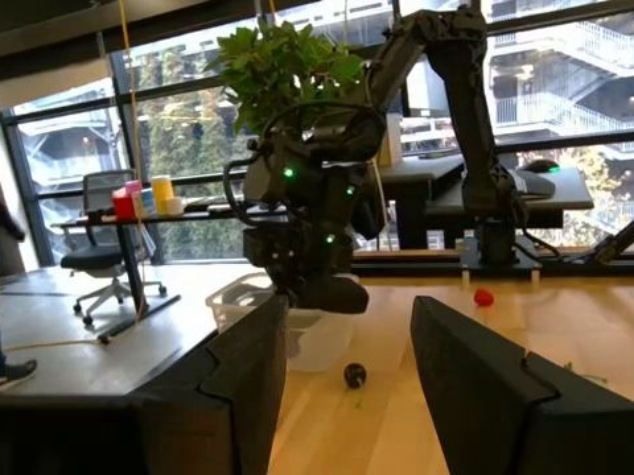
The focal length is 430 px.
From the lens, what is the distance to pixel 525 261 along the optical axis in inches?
28.09

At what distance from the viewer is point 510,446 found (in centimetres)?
6.3

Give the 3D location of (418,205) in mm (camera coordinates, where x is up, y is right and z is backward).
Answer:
(80, 249, -1058)

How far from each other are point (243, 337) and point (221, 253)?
345.4 centimetres

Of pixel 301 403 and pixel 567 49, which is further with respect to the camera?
pixel 567 49

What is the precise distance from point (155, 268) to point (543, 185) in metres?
3.232

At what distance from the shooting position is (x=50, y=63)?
3.623 m

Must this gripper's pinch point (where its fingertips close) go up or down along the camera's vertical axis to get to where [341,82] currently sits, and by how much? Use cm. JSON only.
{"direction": "up", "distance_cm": 23.2}

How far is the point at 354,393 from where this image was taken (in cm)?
44.6

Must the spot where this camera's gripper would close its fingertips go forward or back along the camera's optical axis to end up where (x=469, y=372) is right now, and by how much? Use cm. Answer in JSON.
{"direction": "back", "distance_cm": 3.5}

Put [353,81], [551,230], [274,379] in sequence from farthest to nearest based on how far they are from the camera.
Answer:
[551,230] > [353,81] > [274,379]

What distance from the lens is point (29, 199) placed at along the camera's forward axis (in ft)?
13.036

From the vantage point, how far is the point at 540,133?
2571mm

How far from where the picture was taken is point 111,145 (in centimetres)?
363.4

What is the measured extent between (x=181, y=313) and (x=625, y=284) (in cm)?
277.2

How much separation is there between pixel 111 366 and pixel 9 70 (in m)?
3.028

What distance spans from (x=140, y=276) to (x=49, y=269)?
1786 millimetres

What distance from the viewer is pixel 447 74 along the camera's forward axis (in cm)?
61.8

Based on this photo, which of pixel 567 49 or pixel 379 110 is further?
pixel 567 49

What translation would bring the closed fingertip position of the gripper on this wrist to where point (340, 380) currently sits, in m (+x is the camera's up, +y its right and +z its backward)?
(-0.140, 0.016, -0.366)

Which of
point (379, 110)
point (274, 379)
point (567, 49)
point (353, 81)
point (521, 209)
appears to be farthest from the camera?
point (567, 49)

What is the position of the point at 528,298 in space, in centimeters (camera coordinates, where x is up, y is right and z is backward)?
(-9.1, 31.3, -63.0)

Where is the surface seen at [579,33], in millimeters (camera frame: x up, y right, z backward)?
(1161, 1491, -2430)

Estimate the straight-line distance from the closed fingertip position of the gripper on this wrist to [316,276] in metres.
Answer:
0.364

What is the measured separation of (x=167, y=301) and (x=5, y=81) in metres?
2.535

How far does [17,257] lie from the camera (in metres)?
3.956

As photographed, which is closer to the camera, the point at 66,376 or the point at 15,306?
the point at 66,376
